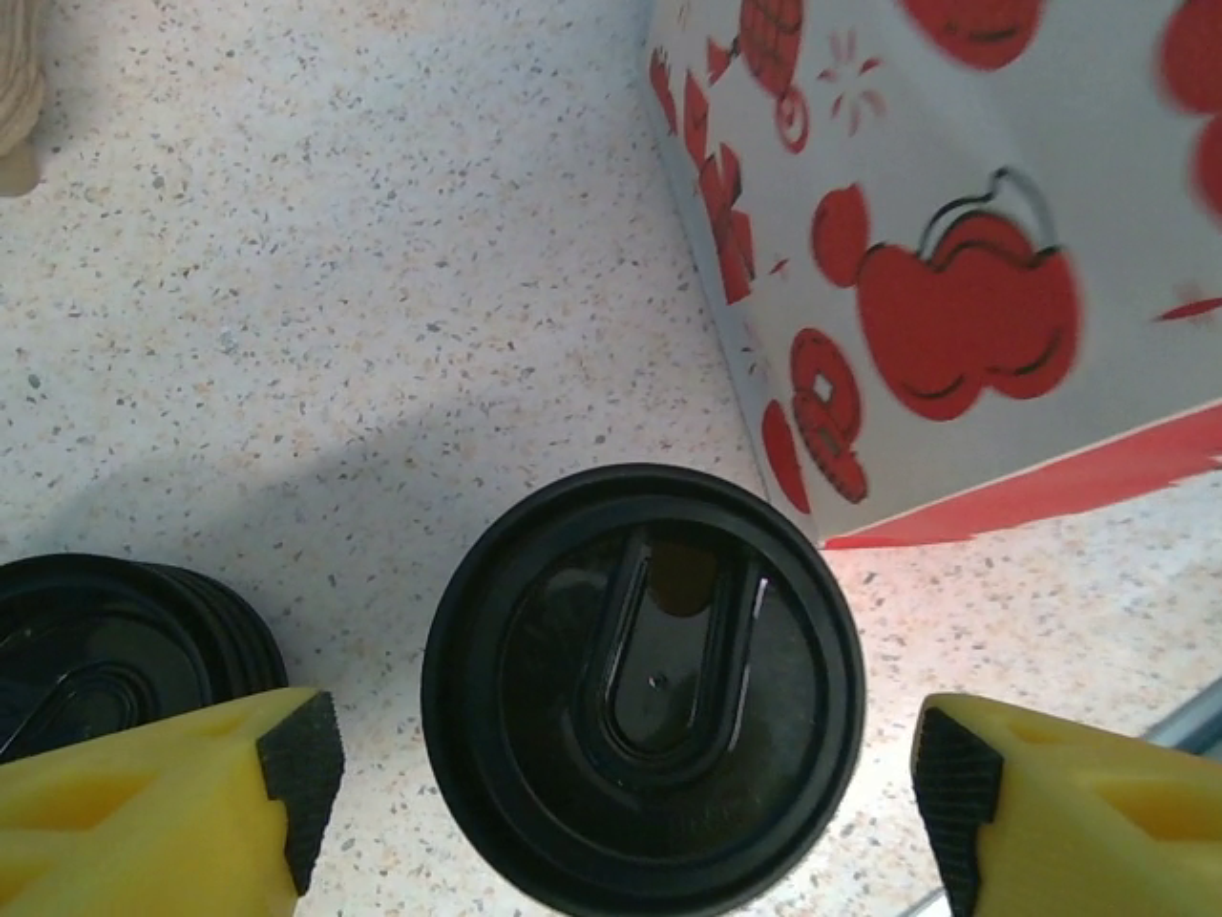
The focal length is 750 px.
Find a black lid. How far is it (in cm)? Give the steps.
Location: (642, 692)
Opposite edges: (422, 690), (863, 690)
Size in pixels = 863 − 422 = 441 px
Real size ≈ 8.0 cm
Depth = focal length × real size / size in pixels = 750 × 8.0 / 441 = 13.6 cm
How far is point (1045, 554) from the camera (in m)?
0.282
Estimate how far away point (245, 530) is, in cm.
25.0
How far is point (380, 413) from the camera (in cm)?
26.5
